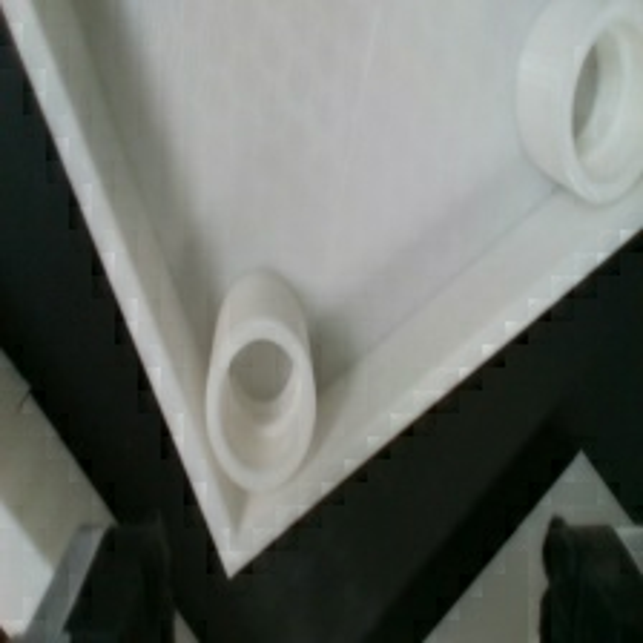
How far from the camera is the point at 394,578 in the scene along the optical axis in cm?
18.8

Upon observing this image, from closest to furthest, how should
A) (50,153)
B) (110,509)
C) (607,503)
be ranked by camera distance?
(50,153) → (110,509) → (607,503)

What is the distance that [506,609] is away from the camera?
181mm

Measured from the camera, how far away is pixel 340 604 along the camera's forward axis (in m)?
0.187

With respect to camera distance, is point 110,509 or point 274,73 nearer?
point 274,73

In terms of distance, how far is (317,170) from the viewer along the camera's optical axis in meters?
0.149

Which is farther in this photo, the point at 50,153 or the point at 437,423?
the point at 437,423

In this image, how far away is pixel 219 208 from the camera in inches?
5.79

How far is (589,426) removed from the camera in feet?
0.610

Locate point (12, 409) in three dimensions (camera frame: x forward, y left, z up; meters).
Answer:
(0.143, 0.099, -0.016)

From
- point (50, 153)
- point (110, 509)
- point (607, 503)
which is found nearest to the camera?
point (50, 153)

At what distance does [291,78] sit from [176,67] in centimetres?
3.5

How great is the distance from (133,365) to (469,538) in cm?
13.6

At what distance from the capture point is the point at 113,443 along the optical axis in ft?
0.522

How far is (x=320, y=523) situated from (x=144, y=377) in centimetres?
7.2

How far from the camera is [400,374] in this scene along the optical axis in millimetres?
146

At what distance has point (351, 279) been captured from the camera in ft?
0.518

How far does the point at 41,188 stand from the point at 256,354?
0.237 feet

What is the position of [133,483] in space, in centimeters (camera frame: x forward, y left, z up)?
(16.3, 6.9, -3.4)

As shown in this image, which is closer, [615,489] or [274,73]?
[274,73]

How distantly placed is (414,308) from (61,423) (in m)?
0.124

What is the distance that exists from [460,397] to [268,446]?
7.7 centimetres

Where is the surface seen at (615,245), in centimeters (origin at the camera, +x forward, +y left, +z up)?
(13.8, -8.8, 1.2)
